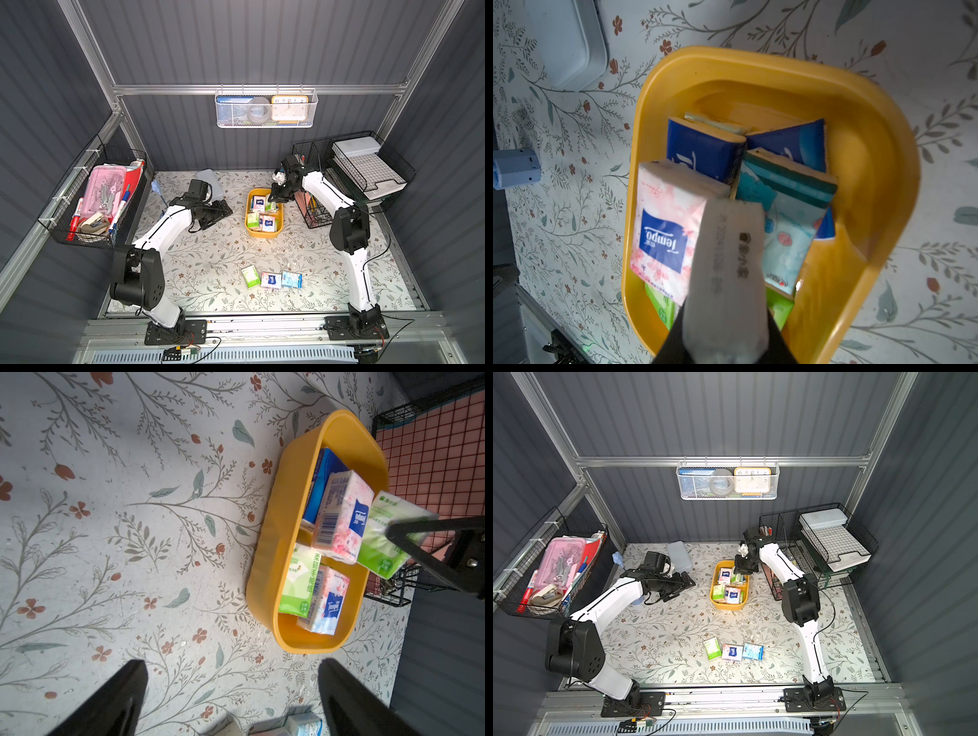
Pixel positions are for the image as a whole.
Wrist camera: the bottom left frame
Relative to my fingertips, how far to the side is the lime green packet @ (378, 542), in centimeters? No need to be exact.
16 centimeters right

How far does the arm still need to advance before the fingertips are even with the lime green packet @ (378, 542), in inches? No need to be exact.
approximately 5 inches

